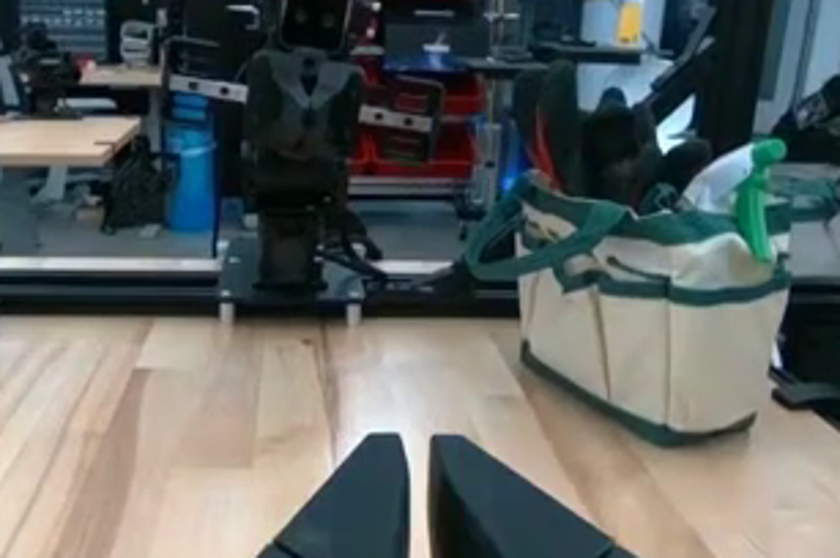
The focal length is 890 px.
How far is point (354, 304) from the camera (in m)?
0.755
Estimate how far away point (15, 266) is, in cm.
84.1
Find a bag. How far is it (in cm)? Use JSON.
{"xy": [652, 296], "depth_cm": 51.9}
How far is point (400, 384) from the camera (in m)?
0.634
